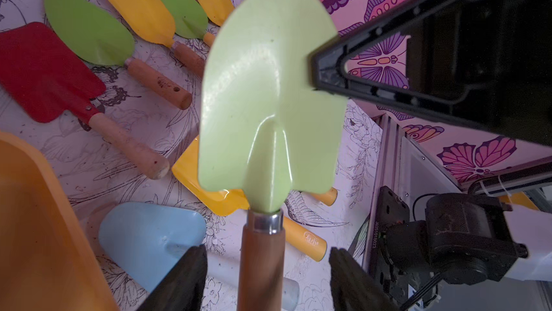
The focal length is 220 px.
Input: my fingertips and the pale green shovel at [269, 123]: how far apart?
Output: Estimated at 2.2 in.
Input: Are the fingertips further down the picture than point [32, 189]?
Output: Yes.
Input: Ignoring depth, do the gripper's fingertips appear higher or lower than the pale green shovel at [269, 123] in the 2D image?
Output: The gripper's fingertips are lower in the 2D image.
